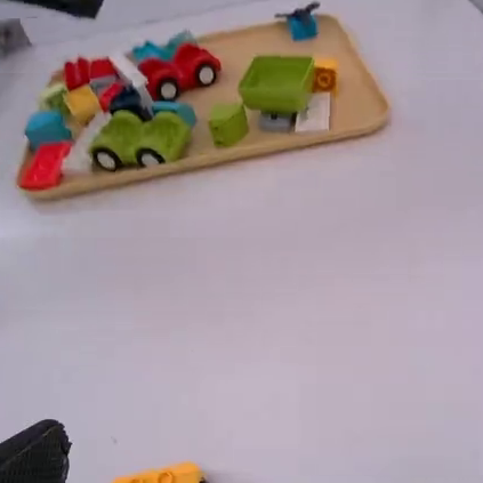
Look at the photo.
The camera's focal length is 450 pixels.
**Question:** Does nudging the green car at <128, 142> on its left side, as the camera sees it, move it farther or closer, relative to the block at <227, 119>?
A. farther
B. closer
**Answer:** B. closer

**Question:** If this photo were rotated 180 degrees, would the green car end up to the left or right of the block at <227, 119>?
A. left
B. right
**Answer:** B. right

